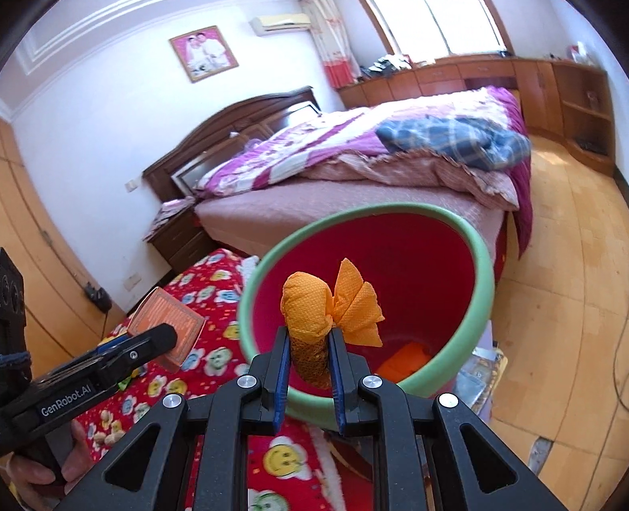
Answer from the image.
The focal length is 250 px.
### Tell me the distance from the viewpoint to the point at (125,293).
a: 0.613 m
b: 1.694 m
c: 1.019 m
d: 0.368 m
b

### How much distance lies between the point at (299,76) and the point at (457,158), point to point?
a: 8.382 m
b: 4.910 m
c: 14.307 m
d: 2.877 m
d

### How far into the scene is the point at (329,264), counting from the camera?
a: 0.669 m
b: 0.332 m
b

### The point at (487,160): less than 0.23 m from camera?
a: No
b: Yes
a

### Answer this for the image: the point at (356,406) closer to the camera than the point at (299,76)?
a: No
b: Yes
b

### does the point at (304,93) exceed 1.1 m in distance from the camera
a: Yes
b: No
a

